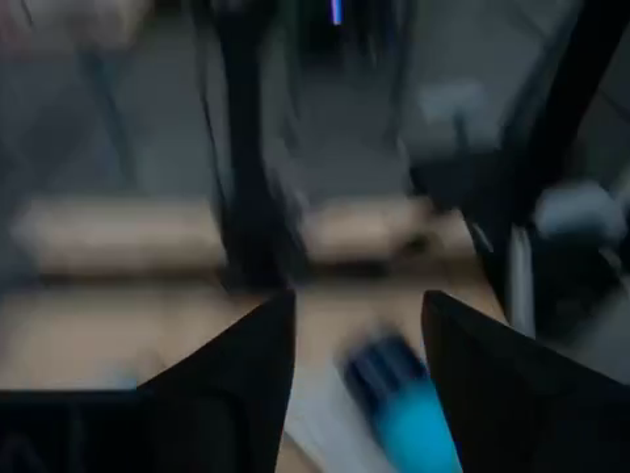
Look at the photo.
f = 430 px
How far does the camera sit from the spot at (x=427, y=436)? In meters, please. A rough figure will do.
0.42
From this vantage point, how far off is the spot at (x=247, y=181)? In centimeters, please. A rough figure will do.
55
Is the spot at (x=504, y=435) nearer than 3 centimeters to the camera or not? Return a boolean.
False
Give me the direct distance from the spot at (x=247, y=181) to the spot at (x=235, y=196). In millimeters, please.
24
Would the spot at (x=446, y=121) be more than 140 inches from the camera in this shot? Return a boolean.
False
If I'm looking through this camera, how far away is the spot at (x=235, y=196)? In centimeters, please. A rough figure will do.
55
